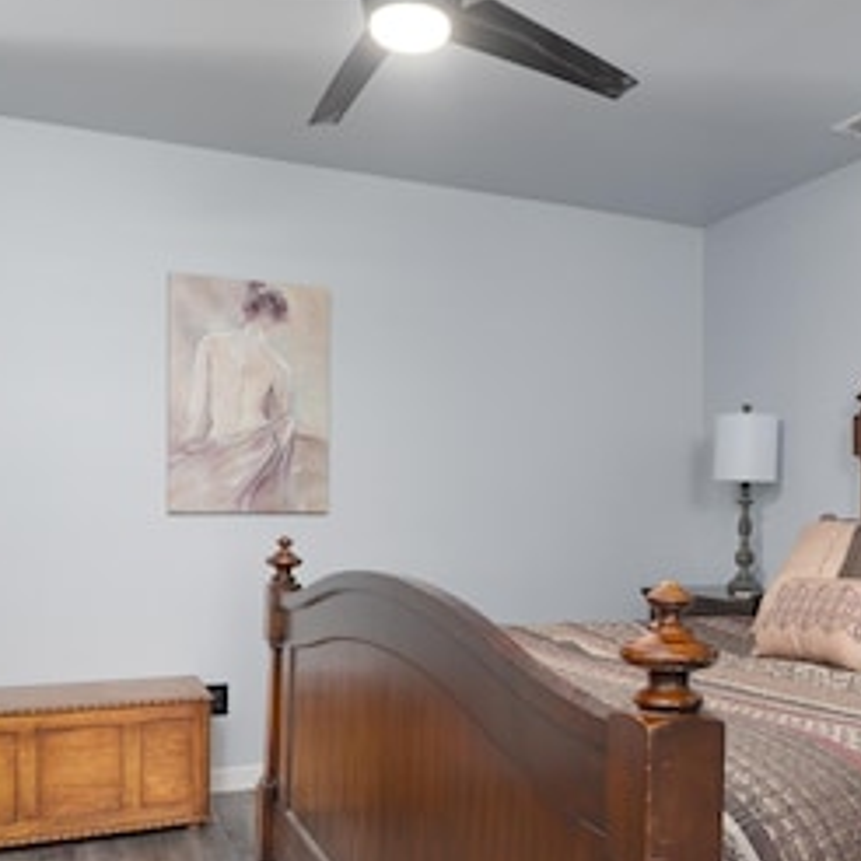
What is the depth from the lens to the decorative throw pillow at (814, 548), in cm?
300.8
